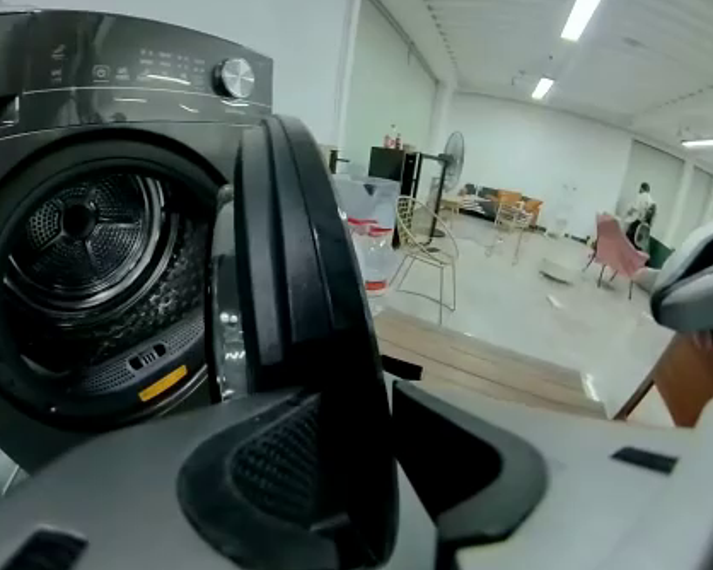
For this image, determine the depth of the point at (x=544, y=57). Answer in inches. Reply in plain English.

In this image, the depth of the point at (x=544, y=57) is roughly 92.9 in.

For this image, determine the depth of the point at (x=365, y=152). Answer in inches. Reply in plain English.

In this image, the depth of the point at (x=365, y=152) is roughly 101.3 in.

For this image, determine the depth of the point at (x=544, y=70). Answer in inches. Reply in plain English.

In this image, the depth of the point at (x=544, y=70) is roughly 107.8 in.

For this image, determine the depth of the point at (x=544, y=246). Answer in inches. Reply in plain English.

In this image, the depth of the point at (x=544, y=246) is roughly 155.6 in.

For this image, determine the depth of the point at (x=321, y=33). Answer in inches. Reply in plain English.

In this image, the depth of the point at (x=321, y=33) is roughly 48.7 in.

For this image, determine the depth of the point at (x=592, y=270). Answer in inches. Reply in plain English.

In this image, the depth of the point at (x=592, y=270) is roughly 127.1 in.

